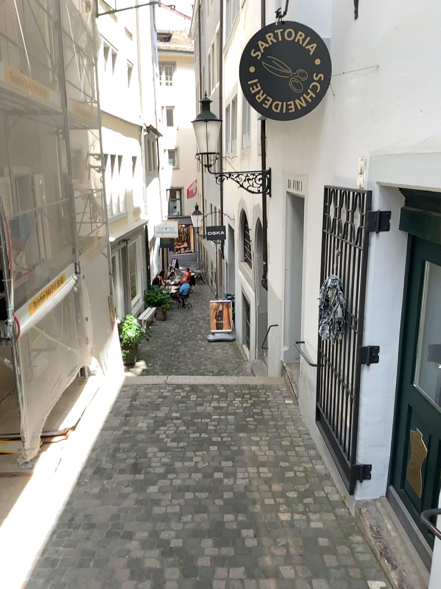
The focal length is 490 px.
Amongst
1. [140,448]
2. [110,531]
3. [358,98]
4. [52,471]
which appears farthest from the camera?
[140,448]

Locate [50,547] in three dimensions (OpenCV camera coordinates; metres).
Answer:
(-1.09, 1.62, 3.12)

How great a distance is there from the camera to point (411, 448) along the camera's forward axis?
9.85ft

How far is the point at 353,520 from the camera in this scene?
3.36m

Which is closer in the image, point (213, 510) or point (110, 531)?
point (110, 531)

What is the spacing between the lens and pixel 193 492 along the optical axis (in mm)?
3816

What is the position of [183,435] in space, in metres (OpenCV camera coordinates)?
(-0.38, 1.42, 4.91)

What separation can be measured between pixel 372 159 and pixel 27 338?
308 centimetres

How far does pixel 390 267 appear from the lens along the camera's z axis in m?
2.99

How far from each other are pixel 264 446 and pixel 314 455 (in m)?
0.49

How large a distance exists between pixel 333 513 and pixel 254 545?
679mm

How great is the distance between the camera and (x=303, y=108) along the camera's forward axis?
3.21m

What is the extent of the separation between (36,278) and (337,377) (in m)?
2.80

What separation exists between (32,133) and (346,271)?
296 cm

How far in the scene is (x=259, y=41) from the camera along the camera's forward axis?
124 inches

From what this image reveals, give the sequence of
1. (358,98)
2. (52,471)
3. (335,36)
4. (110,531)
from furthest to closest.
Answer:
(52,471)
(335,36)
(110,531)
(358,98)

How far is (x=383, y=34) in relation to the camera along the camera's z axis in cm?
258

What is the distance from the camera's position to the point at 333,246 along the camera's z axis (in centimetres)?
376

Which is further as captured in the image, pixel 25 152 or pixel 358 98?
pixel 25 152

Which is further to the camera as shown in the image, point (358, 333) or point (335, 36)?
point (335, 36)

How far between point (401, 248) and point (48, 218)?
333 cm

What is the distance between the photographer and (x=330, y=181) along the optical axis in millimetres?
3928

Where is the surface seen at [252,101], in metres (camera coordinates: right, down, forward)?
(0.21, -1.26, 3.23)
